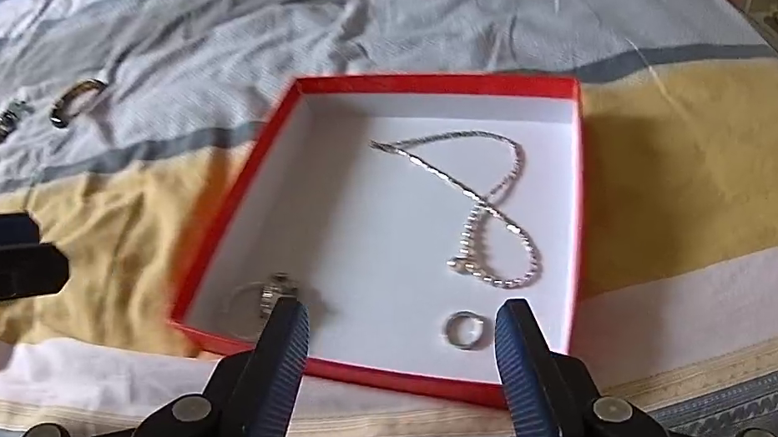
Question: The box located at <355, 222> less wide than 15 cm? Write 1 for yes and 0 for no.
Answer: 0

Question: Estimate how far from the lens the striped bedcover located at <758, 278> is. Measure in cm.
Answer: I'd estimate 23.1 cm.

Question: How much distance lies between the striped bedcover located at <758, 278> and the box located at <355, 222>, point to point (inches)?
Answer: They're about 9.6 in apart.

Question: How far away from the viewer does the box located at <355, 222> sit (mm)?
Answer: It's 321 mm away.

